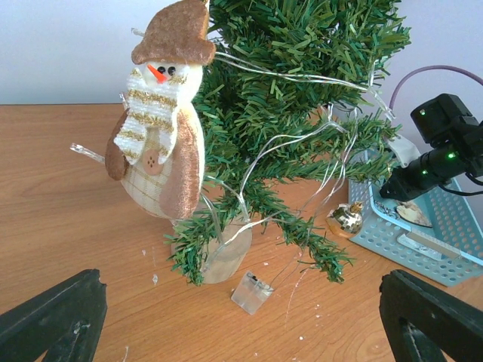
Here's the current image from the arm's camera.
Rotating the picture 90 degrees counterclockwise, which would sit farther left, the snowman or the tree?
The tree.
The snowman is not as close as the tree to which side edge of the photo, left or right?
Right.
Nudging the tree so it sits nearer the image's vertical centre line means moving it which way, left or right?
Left.
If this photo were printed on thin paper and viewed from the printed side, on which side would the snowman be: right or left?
Left.
